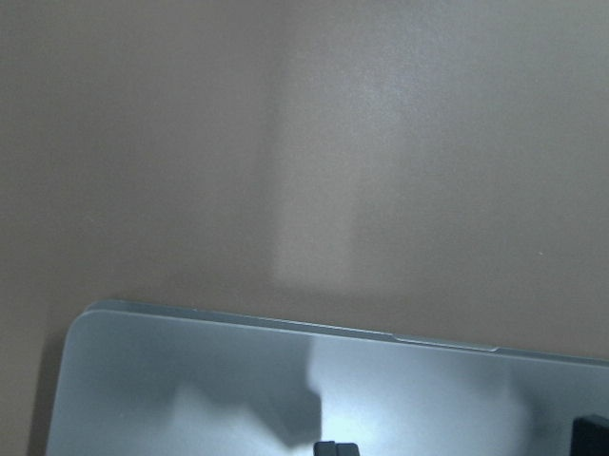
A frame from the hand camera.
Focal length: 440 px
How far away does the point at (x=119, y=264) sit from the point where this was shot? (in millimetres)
Roughly 172 millimetres.
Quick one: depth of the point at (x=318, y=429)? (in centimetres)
It's roughly 18.4 centimetres from the lens.
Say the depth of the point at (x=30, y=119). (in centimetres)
It's roughly 16.6 centimetres from the lens.
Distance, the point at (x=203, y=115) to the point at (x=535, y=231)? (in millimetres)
~171 millimetres
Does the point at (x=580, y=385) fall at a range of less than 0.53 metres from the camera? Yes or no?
Yes
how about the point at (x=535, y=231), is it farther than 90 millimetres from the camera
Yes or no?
Yes
